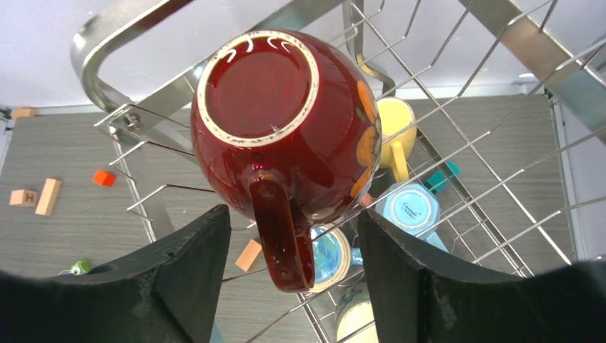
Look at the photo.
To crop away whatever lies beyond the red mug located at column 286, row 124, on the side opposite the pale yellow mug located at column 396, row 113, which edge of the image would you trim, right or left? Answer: left
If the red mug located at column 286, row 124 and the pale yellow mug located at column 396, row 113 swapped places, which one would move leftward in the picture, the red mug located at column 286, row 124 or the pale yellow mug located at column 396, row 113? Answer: the pale yellow mug
